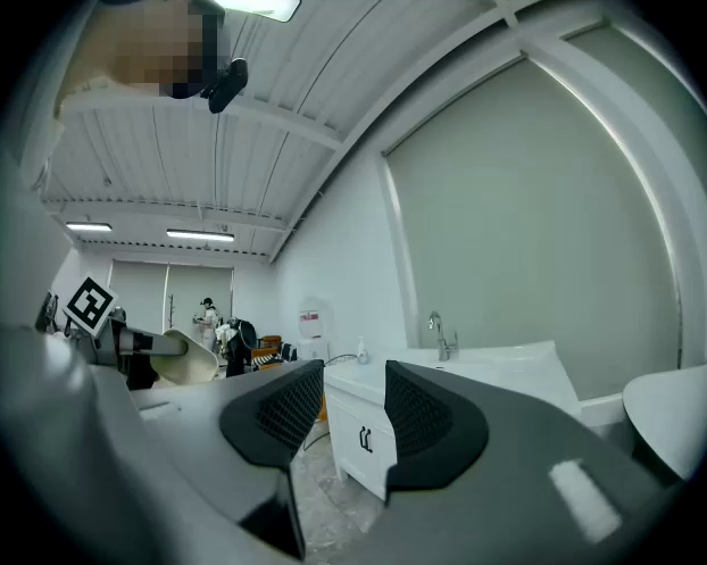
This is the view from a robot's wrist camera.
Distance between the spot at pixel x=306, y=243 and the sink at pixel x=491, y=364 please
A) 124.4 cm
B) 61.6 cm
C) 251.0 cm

C) 251.0 cm

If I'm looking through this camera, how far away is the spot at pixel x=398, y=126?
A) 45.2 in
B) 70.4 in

A) 45.2 in

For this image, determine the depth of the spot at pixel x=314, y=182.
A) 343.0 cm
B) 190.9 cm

B) 190.9 cm

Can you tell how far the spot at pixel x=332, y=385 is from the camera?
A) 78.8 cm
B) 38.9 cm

A) 78.8 cm

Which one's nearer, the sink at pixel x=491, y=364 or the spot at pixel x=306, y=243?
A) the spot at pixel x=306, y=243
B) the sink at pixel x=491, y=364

B) the sink at pixel x=491, y=364

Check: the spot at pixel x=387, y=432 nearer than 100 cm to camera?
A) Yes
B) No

A) Yes

